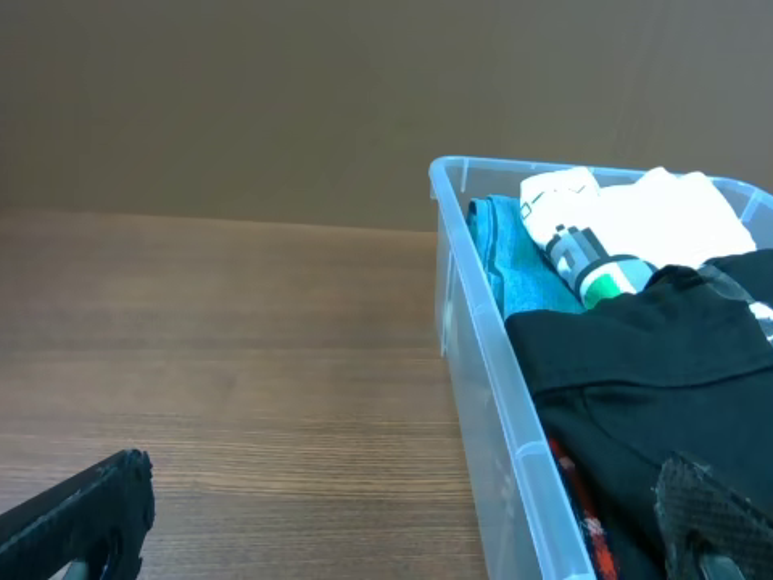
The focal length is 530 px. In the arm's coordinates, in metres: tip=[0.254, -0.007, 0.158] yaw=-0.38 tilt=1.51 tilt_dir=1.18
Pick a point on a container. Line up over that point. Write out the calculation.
Container: pixel (506, 416)
Spot straight below the gripper: below the picture
Gap right in the picture ≈ 0.037 m
Gap up in the picture ≈ 0.064 m
Picture right, in the arm's axes = (cos(yaw), sin(yaw)) = (cos(-0.38), sin(-0.38)) = (0.929, -0.371)
Picture up, in the arm's axes = (-sin(yaw), cos(yaw)) = (0.371, 0.929)
Move = gap right × picture right + gap up × picture up = 0.037 × (0.929, -0.371) + 0.064 × (0.371, 0.929) = (0.058, 0.046) m
New position = tip + move = (0.254, -0.007) + (0.058, 0.046) = (0.312, 0.039) m
Length of the move = √(0.058² + 0.046²) = 0.074 m
Lined up before moving (within 0.02 m)? 0.074 ≥ 0.02, so no
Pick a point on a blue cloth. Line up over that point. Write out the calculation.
Blue cloth: pixel (527, 284)
Spot straight below the gripper: below the picture
Gap right in the picture ≈ 0.084 m
Gap up in the picture ≈ 0.229 m
Picture right, in the arm's axes = (cos(yaw), sin(yaw)) = (cos(-0.38), sin(-0.38)) = (0.929, -0.371)
Picture up, in the arm's axes = (-sin(yaw), cos(yaw)) = (0.371, 0.929)
Move = gap right × picture right + gap up × picture up = 0.084 × (0.929, -0.371) + 0.229 × (0.371, 0.929) = (0.163, 0.182) m
New position = tip + move = (0.254, -0.007) + (0.163, 0.182) = (0.417, 0.175) m
Length of the move = √(0.163² + 0.182²) = 0.244 m
Lined up before moving (within 0.02 m)? 0.244 ≥ 0.02, so no
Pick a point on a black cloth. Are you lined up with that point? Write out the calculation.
Black cloth: pixel (659, 379)
Spot straight below the gripper: below the picture
Gap right in the picture ≈ 0.098 m
Gap up in the picture ≈ 0.087 m
Picture right, in the arm's axes = (cos(yaw), sin(yaw)) = (cos(-0.38), sin(-0.38)) = (0.929, -0.371)
Picture up, in the arm's axes = (-sin(yaw), cos(yaw)) = (0.371, 0.929)
Move = gap right × picture right + gap up × picture up = 0.098 × (0.929, -0.371) + 0.087 × (0.371, 0.929) = (0.123, 0.044) m
New position = tip + move = (0.254, -0.007) + (0.123, 0.044) = (0.377, 0.037) m
Length of the move = √(0.123² + 0.044²) = 0.131 m
Lined up (within 0.02 m)? 0.131 ≥ 0.02, so no
